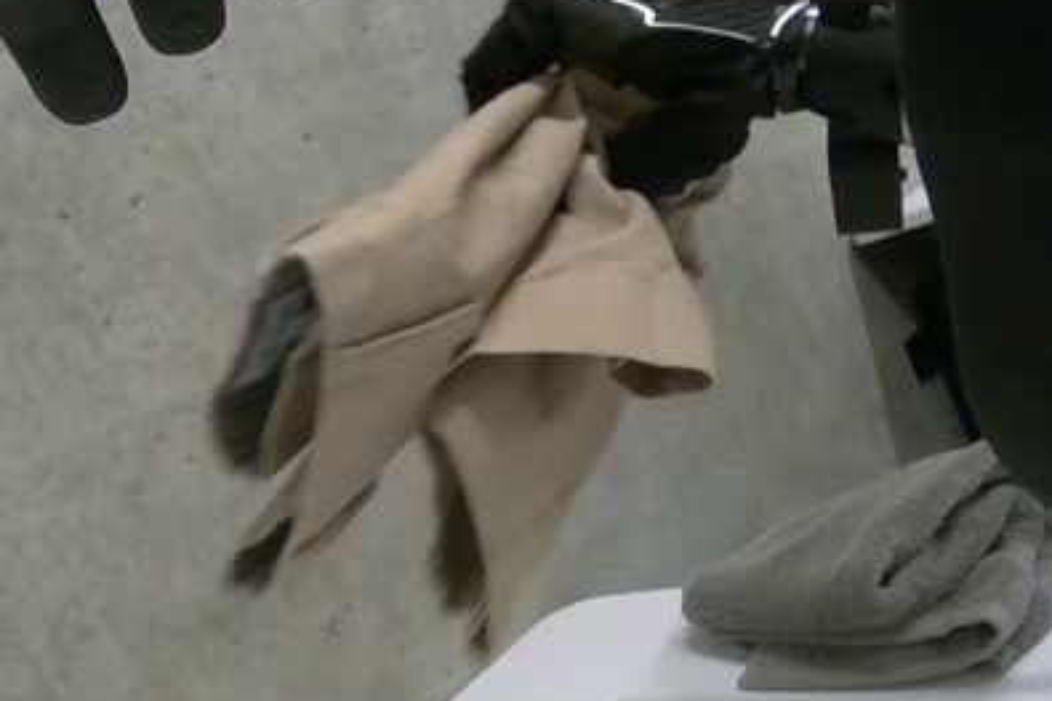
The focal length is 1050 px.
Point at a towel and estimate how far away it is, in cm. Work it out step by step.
Position in the image: (930, 574)
Edges: (852, 493), (932, 679)
Size in pixels = √((932 − 852)² + (679 − 493)²) = 202 px
Physical size ≈ 10.9 cm
Distance from the camera = focal length × physical size ÷ size in pixels = 1050 × 10.9 ÷ 202 = 56.7 cm
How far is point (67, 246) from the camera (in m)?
0.69
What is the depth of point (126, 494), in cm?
67.6
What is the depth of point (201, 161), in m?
0.79
